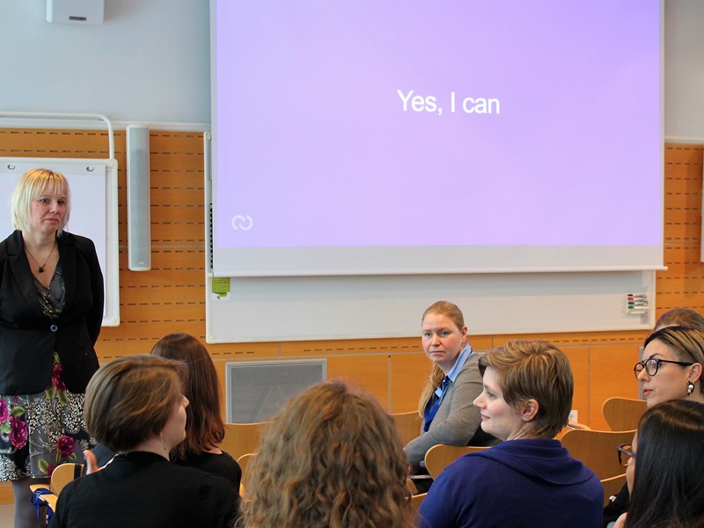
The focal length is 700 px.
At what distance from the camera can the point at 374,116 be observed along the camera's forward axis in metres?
4.73

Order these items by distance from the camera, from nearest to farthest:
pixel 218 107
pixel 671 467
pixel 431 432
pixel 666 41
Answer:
pixel 671 467, pixel 431 432, pixel 218 107, pixel 666 41

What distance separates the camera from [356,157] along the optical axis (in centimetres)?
470

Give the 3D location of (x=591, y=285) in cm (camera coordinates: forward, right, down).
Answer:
(517, 175, 16)

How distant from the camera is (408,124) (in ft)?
15.7

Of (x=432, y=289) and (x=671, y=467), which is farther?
(x=432, y=289)

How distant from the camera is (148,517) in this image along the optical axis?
143 cm

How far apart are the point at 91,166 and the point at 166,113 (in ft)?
1.95

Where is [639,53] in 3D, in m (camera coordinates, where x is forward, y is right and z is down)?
(5.18, 2.09, -1.53)

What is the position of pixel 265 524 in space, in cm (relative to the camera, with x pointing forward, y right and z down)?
(120, -15, 44)

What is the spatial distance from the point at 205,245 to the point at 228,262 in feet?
0.71

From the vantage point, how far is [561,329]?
511 centimetres

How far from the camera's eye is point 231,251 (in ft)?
14.7

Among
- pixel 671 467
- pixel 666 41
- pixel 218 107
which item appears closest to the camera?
pixel 671 467

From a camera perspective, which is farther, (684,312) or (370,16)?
(370,16)

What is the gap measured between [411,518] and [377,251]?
3.52 meters

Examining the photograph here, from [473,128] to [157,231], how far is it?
225 centimetres

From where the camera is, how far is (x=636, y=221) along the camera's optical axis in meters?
5.17

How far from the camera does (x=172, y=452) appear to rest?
6.11 ft

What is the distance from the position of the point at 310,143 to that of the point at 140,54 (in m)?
1.23

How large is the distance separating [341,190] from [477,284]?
1170 millimetres

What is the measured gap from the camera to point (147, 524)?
4.67 ft
